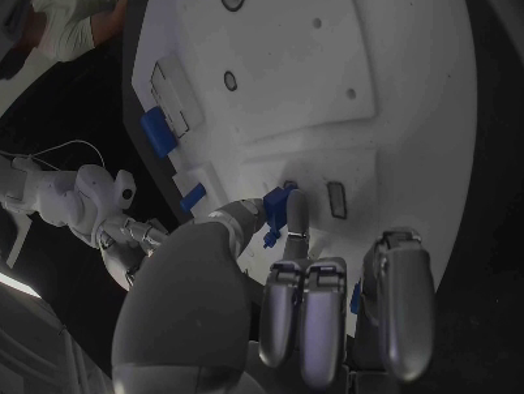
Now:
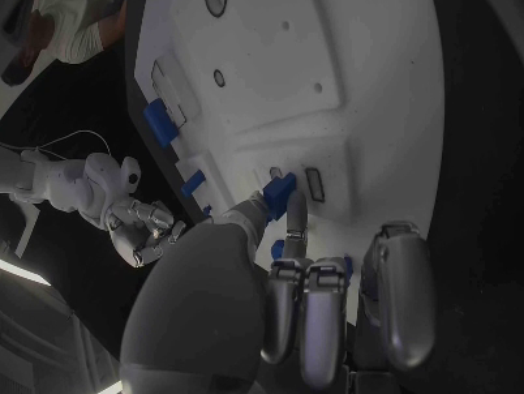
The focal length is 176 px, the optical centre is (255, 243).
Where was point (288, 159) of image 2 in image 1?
[307, 172]
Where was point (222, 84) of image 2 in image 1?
[233, 87]
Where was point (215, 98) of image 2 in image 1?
[224, 104]
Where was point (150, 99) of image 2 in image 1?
[147, 107]
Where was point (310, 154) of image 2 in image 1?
[334, 167]
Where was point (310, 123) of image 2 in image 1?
[335, 133]
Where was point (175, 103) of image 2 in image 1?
[177, 110]
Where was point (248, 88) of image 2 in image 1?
[265, 91]
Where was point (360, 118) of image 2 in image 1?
[392, 130]
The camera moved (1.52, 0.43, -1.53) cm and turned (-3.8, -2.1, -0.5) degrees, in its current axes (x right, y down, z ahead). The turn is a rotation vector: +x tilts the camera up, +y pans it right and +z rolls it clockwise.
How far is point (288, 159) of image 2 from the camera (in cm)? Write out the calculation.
Same point in image 1: (307, 172)
Lens distortion: too large to triangulate
Depth by eye ~ 12.2 cm
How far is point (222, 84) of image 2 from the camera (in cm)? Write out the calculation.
Same point in image 1: (233, 87)
Lens distortion: too large to triangulate
Depth by eye ~ 11.6 cm
